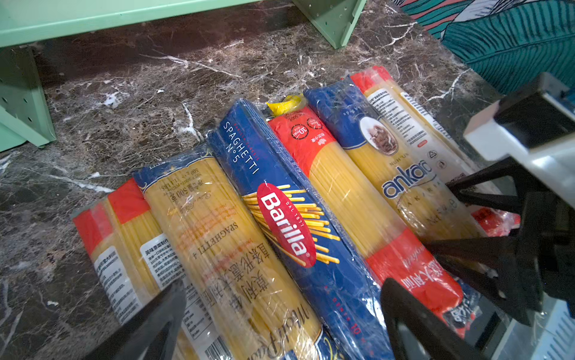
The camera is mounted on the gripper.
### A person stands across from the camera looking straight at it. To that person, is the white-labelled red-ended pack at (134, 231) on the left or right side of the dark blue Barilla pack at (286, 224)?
right

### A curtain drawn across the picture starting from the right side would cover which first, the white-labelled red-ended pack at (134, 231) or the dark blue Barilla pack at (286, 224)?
the dark blue Barilla pack

